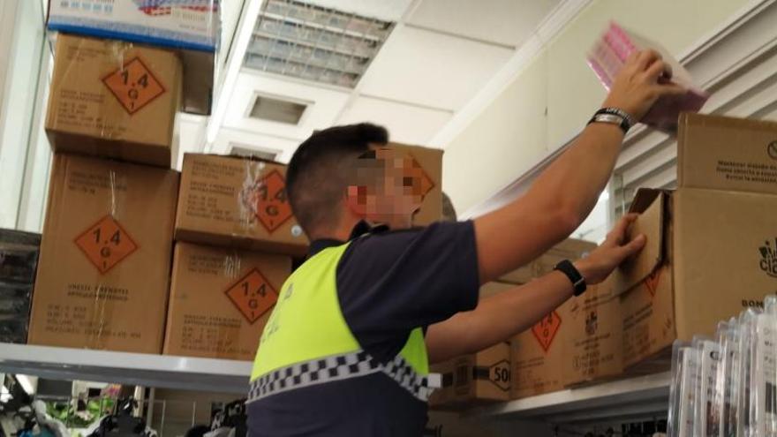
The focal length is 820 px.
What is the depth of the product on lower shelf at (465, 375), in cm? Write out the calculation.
Edge pixels: (431, 371), (510, 359)
Actual size ≈ 20.4 cm
Apparent size = sqrt((510 - 431)^2 + (371 - 359)^2) = 80 px
Depth = focal length * actual size / apparent size = 820 * 20.4 / 80 = 209.1 cm
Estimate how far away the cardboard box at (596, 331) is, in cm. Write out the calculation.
Edge pixels: (590, 285), (592, 382)
Actual size ≈ 18.8 cm
Apparent size = sqrt((592 - 590)^2 + (382 - 285)^2) = 97 px
Depth = focal length * actual size / apparent size = 820 * 18.8 / 97 = 158.9 cm
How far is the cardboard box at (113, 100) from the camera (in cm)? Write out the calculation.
Edge pixels: (49, 91), (179, 109)
Actual size ≈ 28.6 cm
Apparent size = sqrt((179 - 49)^2 + (109 - 91)^2) = 131 px
Depth = focal length * actual size / apparent size = 820 * 28.6 / 131 = 179.0 cm
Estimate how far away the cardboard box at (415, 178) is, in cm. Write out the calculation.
Edge pixels: (414, 144), (414, 225)
Actual size ≈ 20.0 cm
Apparent size = 225 - 144 = 81 px
Depth = focal length * actual size / apparent size = 820 * 20.0 / 81 = 202.5 cm
